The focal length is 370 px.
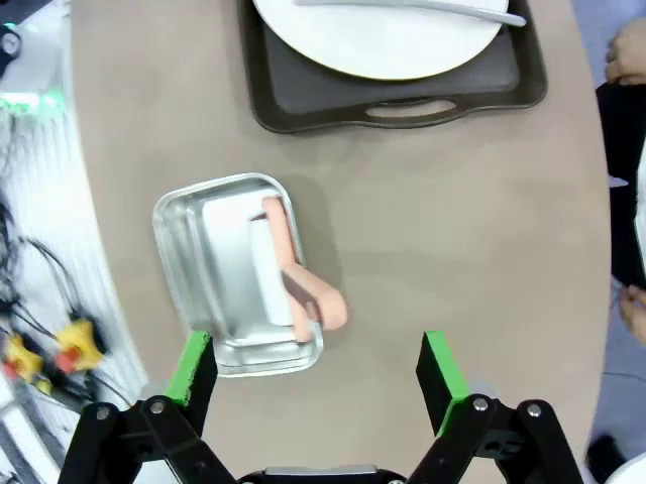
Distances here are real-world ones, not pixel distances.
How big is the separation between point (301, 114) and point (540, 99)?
23.0 cm

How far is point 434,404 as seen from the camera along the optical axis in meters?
0.115

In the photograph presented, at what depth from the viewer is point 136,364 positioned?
1.909ft

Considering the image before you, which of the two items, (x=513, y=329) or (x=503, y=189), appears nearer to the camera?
(x=503, y=189)

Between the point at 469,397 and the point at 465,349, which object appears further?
the point at 465,349

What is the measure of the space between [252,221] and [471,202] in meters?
0.210

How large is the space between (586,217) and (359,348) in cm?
29.3

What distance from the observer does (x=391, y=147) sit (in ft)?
1.094

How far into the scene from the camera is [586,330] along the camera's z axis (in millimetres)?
359

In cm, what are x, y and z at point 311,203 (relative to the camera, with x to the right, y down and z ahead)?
(-1.3, -4.4, 35.1)

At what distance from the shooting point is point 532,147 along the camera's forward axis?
0.322 meters

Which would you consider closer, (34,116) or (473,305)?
(473,305)

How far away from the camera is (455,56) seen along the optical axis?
0.288 m

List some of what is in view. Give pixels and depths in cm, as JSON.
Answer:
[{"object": "pan", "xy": [237, 273], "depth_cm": 37.2}]

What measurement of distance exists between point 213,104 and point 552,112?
1.142 feet

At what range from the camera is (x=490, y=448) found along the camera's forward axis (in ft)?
0.305

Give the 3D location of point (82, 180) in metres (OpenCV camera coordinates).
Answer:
(-0.403, -0.114, 0.511)

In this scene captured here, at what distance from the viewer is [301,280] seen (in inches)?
9.78
